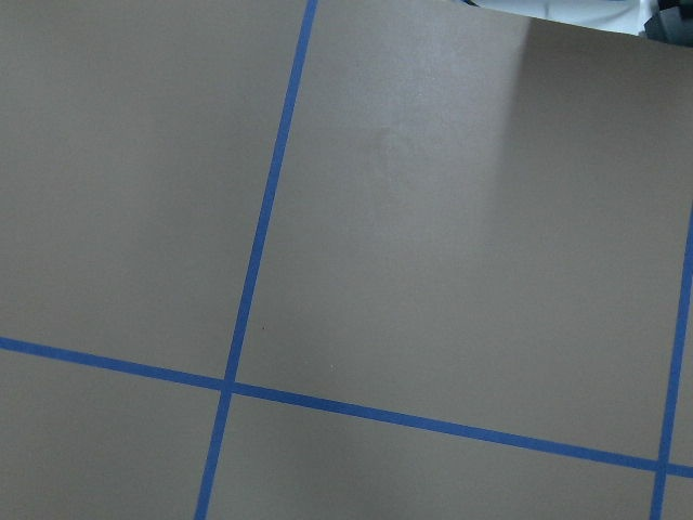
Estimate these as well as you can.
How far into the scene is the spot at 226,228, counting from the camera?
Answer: 0.466 m
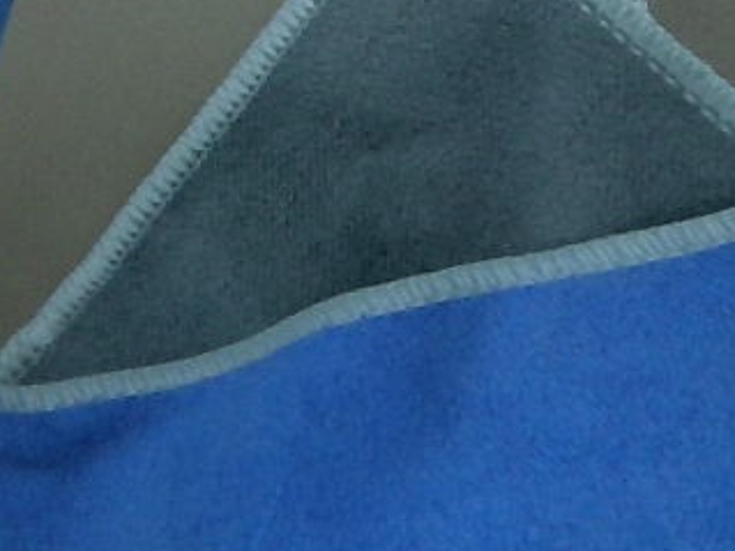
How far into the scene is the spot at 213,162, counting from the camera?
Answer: 0.222 m
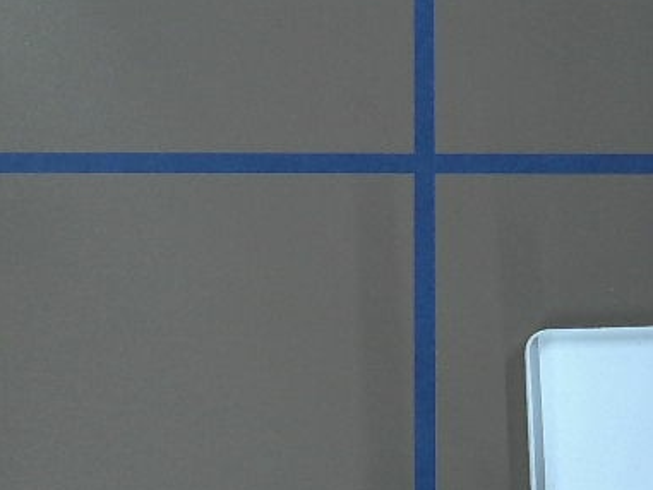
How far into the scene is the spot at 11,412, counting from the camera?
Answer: 0.386 m
